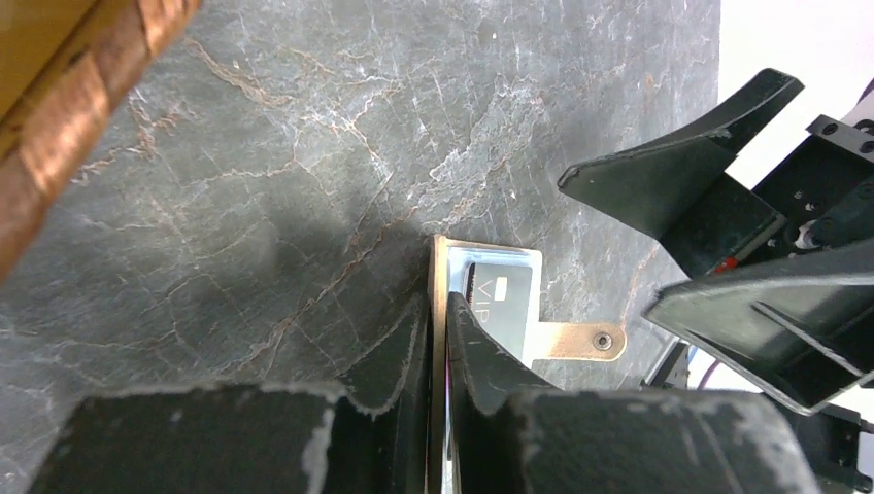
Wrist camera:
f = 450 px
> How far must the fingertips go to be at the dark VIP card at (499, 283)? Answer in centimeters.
The fingertips are 6.5 cm from the dark VIP card at (499, 283).
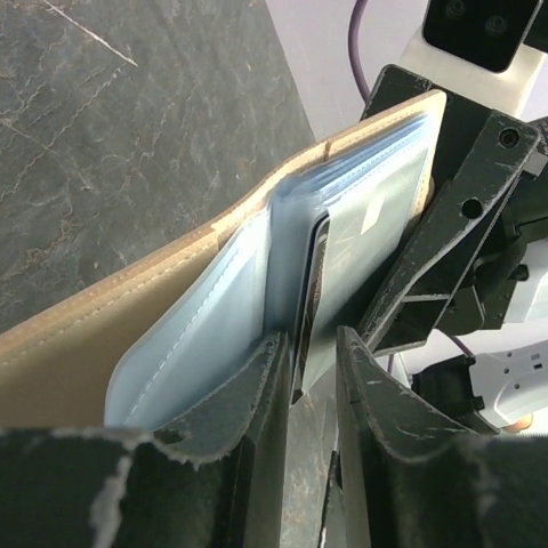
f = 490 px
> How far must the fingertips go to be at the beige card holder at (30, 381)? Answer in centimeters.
The fingertips are 8.4 cm from the beige card holder at (30, 381).
